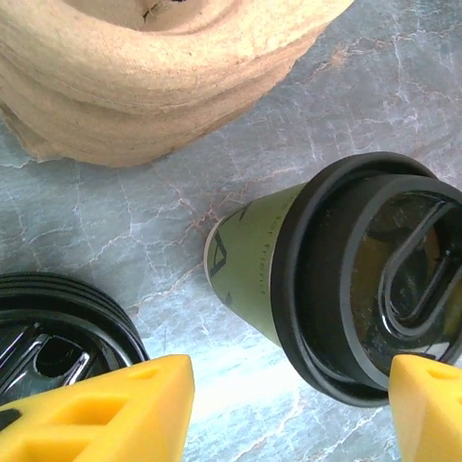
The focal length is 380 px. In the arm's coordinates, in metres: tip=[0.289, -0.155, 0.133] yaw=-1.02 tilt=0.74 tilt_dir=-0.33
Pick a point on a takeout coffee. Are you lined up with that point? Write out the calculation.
Takeout coffee: at (257, 278)
Spot straight below the gripper: (156, 299)
Gap right in the picture ≈ 0.013 m
Gap up in the picture ≈ 0.018 m
Picture right, in the arm's axes = (cos(yaw), sin(yaw)) = (cos(-1.02), sin(-1.02)) = (0.523, -0.852)
Picture up, in the arm's axes = (-sin(yaw), cos(yaw)) = (0.852, 0.523)
Move = gap right · picture right + gap up · picture up = 0.013 · (0.523, -0.852) + 0.018 · (0.852, 0.523) = (0.022, -0.002) m
New position = tip + move = (0.289, -0.155) + (0.022, -0.002) = (0.311, -0.157) m
Distance to move = √(0.022² + (-0.002)²) = 0.022 m
Lined up (within 0.02 m)? 0.022 ≥ 0.02, so no
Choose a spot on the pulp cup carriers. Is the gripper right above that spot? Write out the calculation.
Pulp cup carriers: at (147, 77)
Spot straight below the gripper: (156, 299)
Gap right in the picture ≈ -0.032 m
Gap up in the picture ≈ 0.067 m
Picture right, in the arm's axes = (cos(yaw), sin(yaw)) = (cos(-1.02), sin(-1.02)) = (0.523, -0.852)
Picture up, in the arm's axes = (-sin(yaw), cos(yaw)) = (0.852, 0.523)
Move = gap right · picture right + gap up · picture up = -0.032 · (0.523, -0.852) + 0.067 · (0.852, 0.523) = (0.040, 0.062) m
New position = tip + move = (0.289, -0.155) + (0.040, 0.062) = (0.329, -0.093) m
Distance to move = √(0.040² + 0.062²) = 0.074 m
Lined up (within 0.02 m)? 0.074 ≥ 0.02, so no
